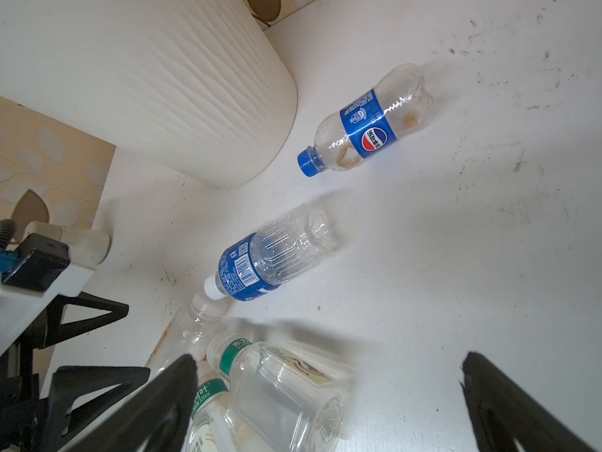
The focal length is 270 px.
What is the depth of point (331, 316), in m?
0.283
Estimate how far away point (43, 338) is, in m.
0.240
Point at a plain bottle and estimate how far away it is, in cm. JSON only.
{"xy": [288, 398], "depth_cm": 21.8}
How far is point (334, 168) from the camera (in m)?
0.315
